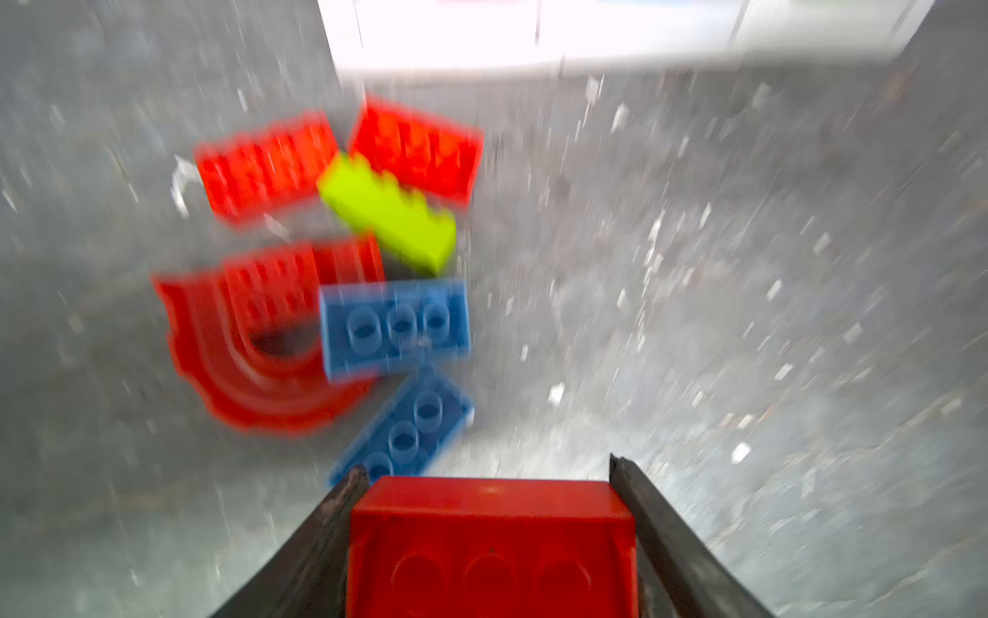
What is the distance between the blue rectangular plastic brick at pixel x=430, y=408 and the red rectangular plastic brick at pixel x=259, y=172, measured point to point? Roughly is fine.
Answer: 13 cm.
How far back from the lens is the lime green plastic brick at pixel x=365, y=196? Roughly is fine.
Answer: 16 cm.
